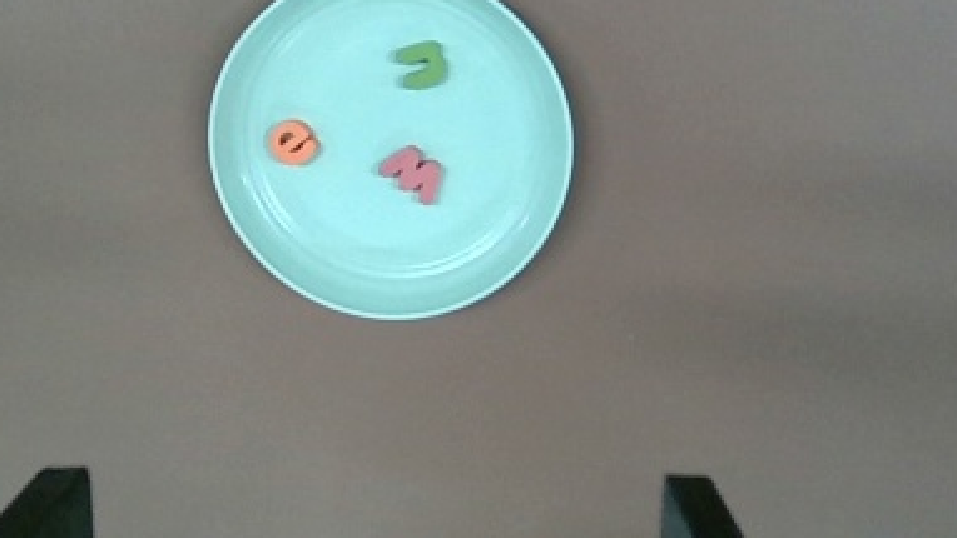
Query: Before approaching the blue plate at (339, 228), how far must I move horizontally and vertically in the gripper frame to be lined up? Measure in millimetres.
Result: Left 49 millimeters, down 35 millimeters.
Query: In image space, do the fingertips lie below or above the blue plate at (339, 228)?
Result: Below.
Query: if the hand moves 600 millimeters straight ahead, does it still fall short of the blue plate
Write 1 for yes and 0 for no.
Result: 0
